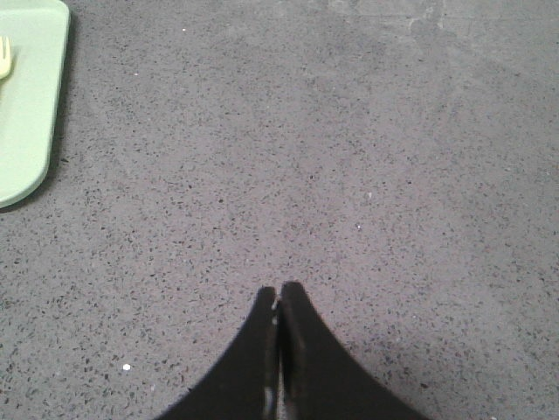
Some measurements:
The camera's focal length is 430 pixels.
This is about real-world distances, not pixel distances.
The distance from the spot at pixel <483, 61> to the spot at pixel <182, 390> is 41.7 centimetres.
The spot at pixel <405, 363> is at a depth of 25.5 centimetres.
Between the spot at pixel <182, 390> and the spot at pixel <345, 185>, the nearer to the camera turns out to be the spot at pixel <182, 390>.
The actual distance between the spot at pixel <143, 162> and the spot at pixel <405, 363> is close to 23.3 centimetres.
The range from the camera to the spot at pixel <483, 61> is 44.6 centimetres.
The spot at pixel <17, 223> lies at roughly 29.6 centimetres from the camera.
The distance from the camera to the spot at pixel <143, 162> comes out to 33.6 centimetres.
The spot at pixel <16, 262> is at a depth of 27.9 centimetres.
